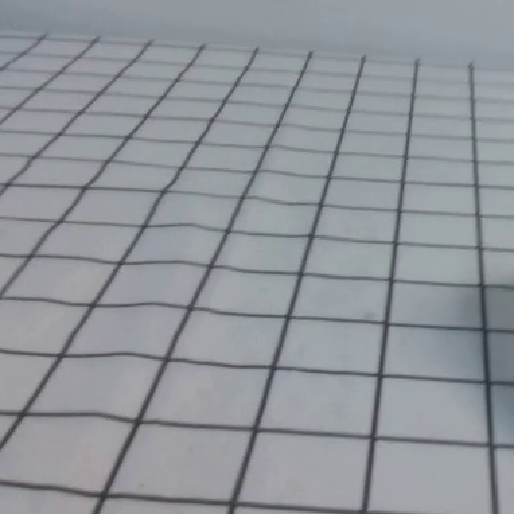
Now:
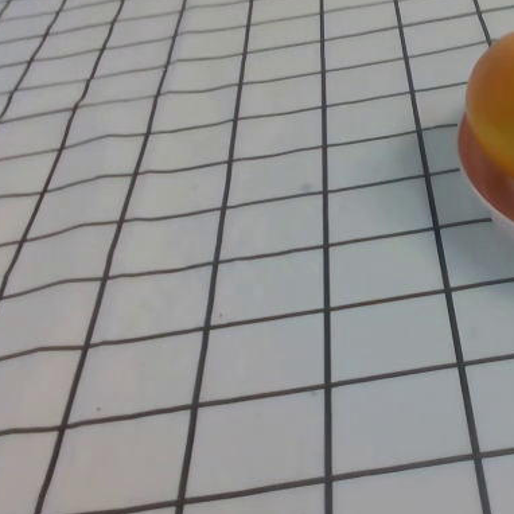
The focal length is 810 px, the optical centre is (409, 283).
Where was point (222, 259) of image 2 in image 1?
[280, 365]
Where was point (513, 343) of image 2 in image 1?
out of view
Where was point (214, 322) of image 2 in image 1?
[263, 425]
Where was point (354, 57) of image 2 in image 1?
[430, 203]
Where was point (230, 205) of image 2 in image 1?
[295, 315]
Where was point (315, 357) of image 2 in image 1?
[355, 482]
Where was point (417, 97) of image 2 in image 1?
[484, 254]
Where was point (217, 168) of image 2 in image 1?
[287, 278]
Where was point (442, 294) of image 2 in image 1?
[485, 448]
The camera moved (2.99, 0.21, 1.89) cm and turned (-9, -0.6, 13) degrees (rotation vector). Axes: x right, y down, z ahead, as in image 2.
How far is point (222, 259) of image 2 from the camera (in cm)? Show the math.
In image 1: (280, 365)
Lens distortion: small
Corrected for the turn = (280, 365) rotated by (9, 0.6, -13) degrees = (297, 264)
Shift in x = 297 - 222 = 75 px
Pixels from centre = 297 - 409 = -112 px
Depth = (focal length × move right - pixels from centre × move ahead) / shift = (810 × 2.99 - (-112) × 1.89) / 75 = (2421.9 - (-211.68)) / 75 = 2633.58 / 75 = 35.1 cm
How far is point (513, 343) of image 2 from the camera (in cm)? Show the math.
In image 1: out of view, so can't triangulate
Estimated depth ≈ 28.7 cm
